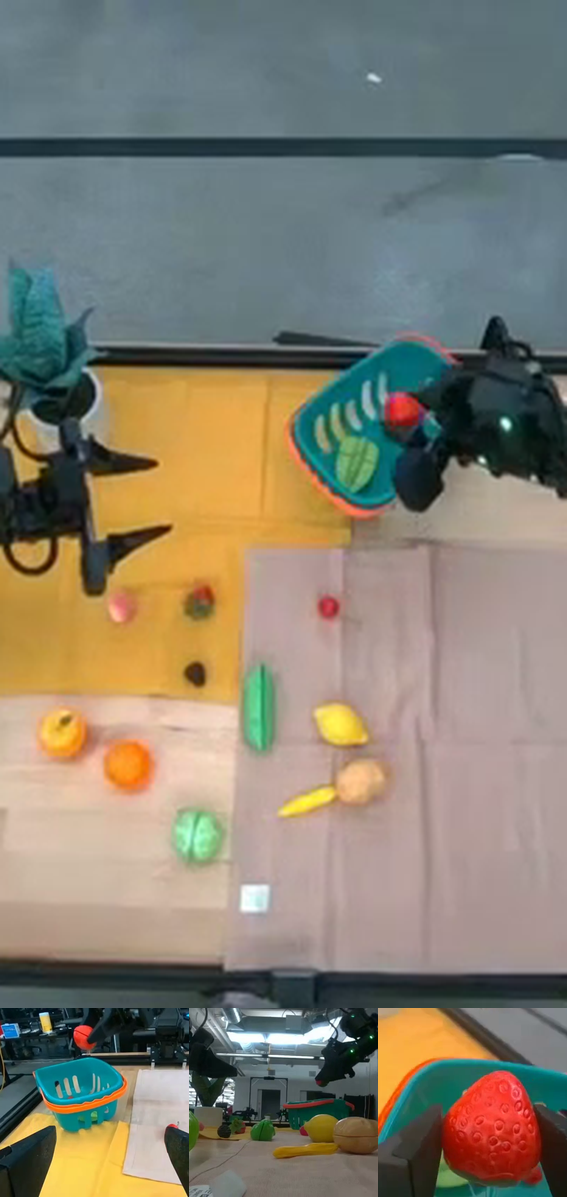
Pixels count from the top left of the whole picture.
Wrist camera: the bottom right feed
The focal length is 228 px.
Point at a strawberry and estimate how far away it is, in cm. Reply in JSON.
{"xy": [492, 1127], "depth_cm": 8.8}
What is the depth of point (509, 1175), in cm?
8.7
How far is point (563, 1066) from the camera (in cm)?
152.4
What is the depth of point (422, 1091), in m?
0.24
